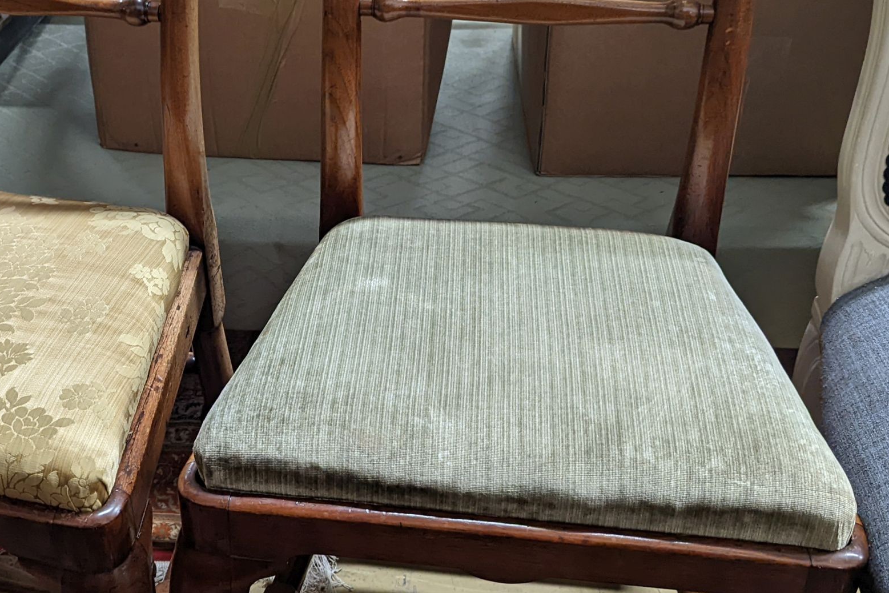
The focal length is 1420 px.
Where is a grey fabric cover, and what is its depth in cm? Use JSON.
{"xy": [523, 388], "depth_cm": 106.5}
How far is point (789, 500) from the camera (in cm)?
98.9
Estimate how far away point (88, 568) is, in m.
1.093
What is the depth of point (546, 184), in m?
1.656
